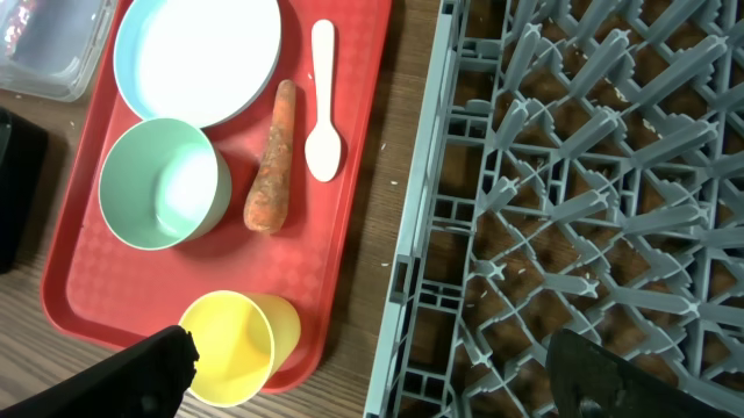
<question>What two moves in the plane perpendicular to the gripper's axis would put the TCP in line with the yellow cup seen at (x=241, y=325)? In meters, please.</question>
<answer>0.10 m left; 0.14 m down</answer>
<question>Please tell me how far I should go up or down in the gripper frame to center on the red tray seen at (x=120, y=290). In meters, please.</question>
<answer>0.16 m down</answer>
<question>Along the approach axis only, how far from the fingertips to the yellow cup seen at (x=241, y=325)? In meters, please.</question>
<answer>0.17 m</answer>
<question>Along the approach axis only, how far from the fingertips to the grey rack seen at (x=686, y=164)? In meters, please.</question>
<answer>0.21 m</answer>
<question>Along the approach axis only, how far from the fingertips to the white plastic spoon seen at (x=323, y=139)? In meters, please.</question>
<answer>0.27 m</answer>
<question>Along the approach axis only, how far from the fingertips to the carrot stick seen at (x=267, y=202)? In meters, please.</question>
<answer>0.22 m</answer>
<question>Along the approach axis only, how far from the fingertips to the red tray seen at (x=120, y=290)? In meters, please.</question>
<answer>0.23 m</answer>
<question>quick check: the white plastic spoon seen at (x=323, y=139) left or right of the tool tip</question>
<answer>Left</answer>
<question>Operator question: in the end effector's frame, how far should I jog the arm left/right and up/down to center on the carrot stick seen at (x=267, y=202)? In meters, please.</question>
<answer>0.09 m left; 0.06 m down</answer>
